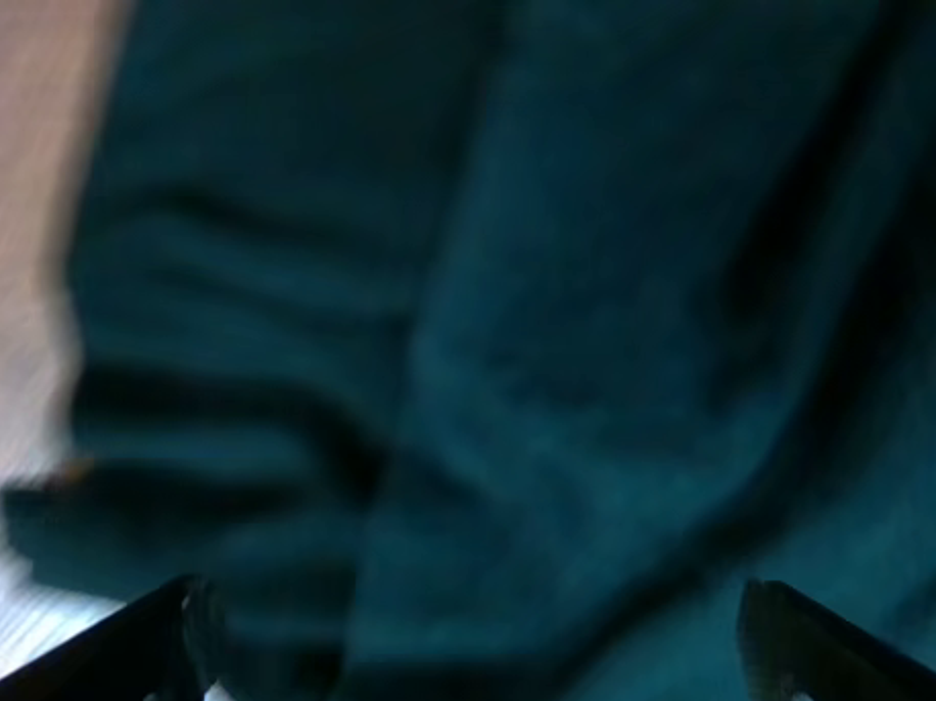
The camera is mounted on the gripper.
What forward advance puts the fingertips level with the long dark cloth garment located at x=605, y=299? 7.5 centimeters
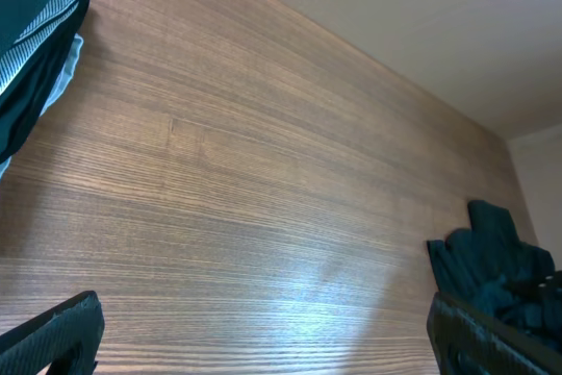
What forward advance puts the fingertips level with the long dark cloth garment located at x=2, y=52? 16.3 centimeters
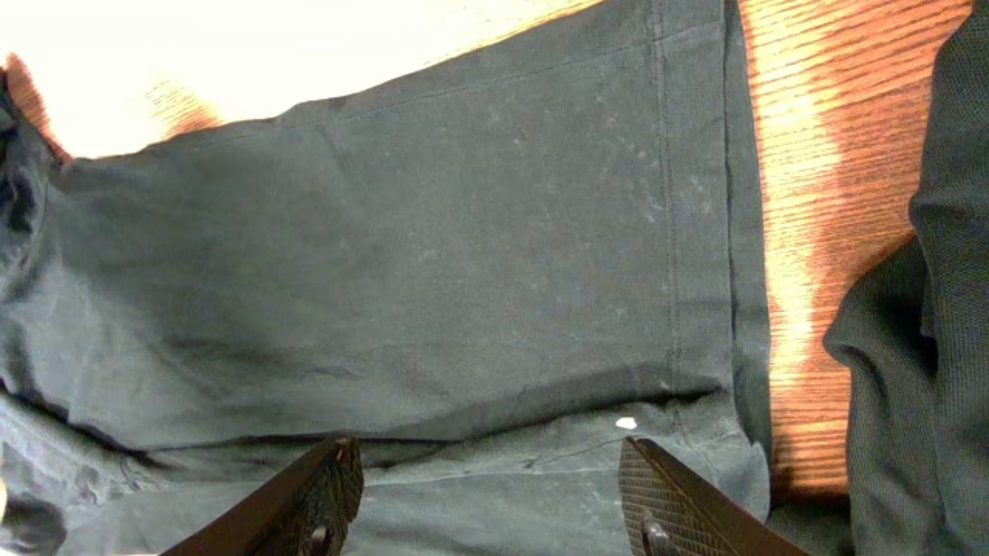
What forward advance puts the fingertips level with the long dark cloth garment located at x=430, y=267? 14.8 centimeters
